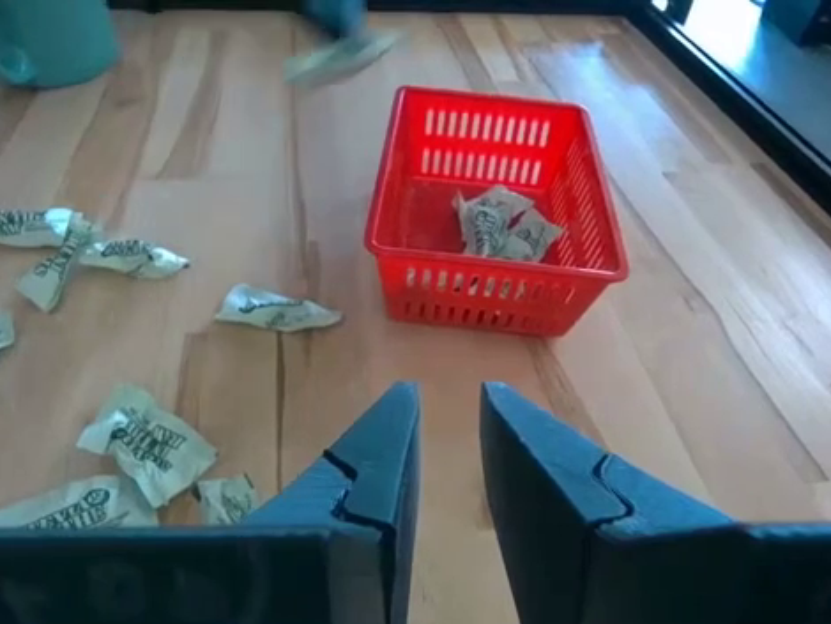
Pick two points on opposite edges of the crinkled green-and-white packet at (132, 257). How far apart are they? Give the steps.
Real span ~ 5.0 cm
Edges: (87, 246), (181, 269)
Apparent span = sqrt((181 - 87)**2 + (269 - 246)**2) = 97 px
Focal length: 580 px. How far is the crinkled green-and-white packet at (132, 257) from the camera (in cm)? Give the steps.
Distance = focal length * real span / apparent span = 580 * 5.0 / 97 = 29.9 cm
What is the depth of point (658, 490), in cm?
6.7
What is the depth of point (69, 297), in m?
0.285
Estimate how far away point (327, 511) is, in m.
0.060
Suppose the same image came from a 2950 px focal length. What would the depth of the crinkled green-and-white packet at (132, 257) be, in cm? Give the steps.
Distance = focal length * real span / apparent span = 2950 * 5.0 / 97 = 152.1 cm
